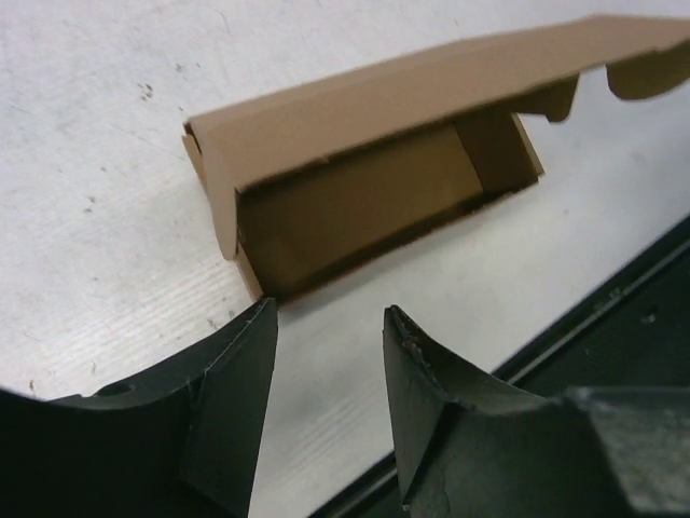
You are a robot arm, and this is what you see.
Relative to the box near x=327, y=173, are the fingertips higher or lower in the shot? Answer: lower
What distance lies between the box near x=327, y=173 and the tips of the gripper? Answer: about 5.7 in
